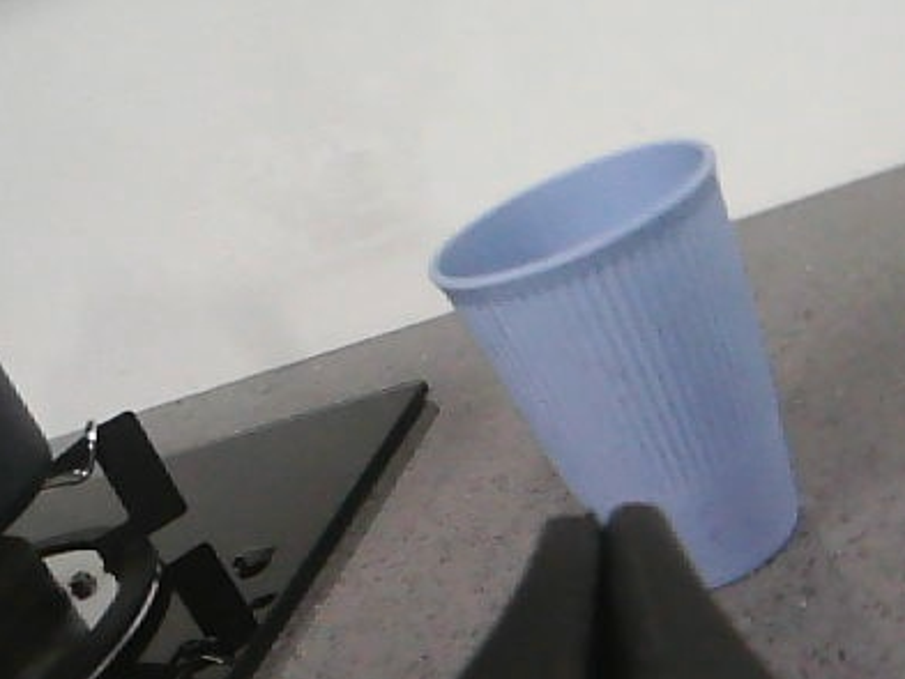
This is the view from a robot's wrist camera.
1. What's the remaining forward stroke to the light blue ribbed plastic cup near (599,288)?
144 mm
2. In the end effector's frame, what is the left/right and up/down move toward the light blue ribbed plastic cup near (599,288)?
left: 1 mm, down: 20 mm
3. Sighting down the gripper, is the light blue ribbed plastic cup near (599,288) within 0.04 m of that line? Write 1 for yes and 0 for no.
1
